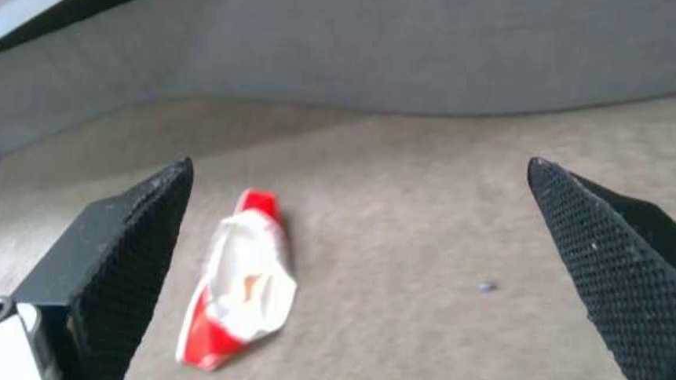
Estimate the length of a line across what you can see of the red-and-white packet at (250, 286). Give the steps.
Real span: about 9.9 cm
Edges: (203, 270), (292, 301)
Apparent span = sqrt((292 - 203)^2 + (301 - 270)^2) = 94 px
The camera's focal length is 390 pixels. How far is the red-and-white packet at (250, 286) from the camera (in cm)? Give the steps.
Distance from the camera = focal length * real span / apparent span = 390 * 9.9 / 94 = 41.1 cm
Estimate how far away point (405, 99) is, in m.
0.460
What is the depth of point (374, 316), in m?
0.388
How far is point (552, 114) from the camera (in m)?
0.420
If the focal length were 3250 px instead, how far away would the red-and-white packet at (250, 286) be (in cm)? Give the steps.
Distance from the camera = focal length * real span / apparent span = 3250 * 9.9 / 94 = 342.3 cm
